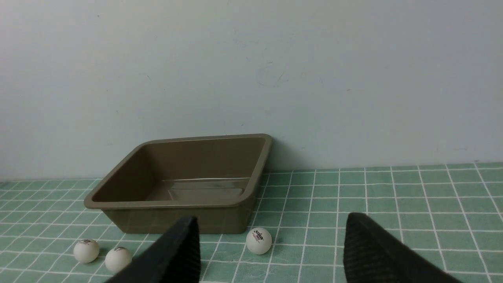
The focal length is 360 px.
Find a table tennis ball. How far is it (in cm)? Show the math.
Position in the image: (259, 240)
Endpoints: (258, 227), (258, 254)
Size in the image = 254 - 227 = 27 px
Real size ~ 3.9 cm
Depth = focal length * real size / size in the image = 360 * 3.9 / 27 = 52.0 cm
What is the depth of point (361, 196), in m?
0.633
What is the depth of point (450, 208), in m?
0.568
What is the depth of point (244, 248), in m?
0.573
